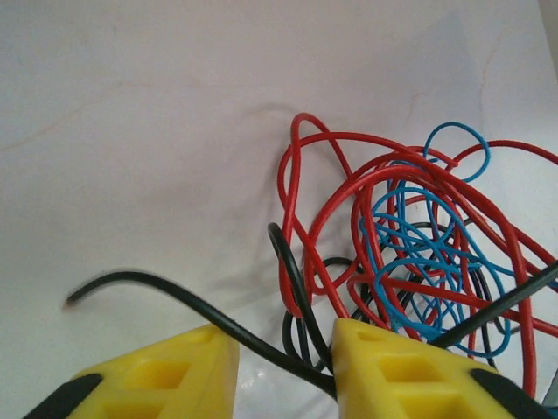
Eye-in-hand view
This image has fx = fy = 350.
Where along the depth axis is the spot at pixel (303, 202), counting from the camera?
It's about 15.7 centimetres away.
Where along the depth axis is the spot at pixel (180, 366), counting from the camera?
It's about 7.2 centimetres away.
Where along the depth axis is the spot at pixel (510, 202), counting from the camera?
It's about 31.0 centimetres away.
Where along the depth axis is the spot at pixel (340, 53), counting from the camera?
It's about 19.0 centimetres away.
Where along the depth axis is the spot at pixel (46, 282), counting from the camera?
It's about 9.5 centimetres away.
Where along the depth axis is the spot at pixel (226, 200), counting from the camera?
It's about 13.3 centimetres away.
